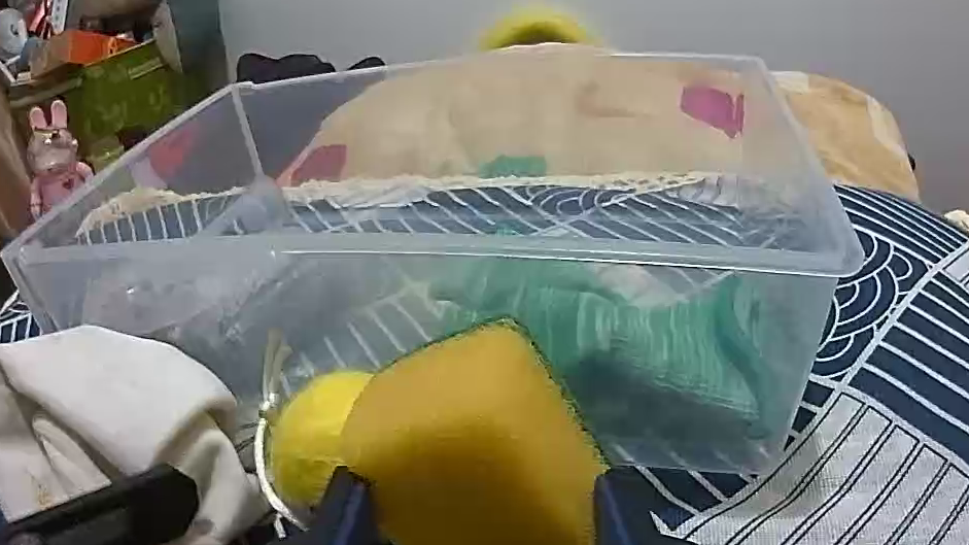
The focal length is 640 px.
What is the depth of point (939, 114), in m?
1.207
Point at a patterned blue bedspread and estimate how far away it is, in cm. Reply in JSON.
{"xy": [960, 434], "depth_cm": 14.0}
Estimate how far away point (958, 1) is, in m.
1.021
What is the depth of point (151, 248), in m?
0.157
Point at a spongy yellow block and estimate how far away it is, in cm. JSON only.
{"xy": [486, 465], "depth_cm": 10.0}
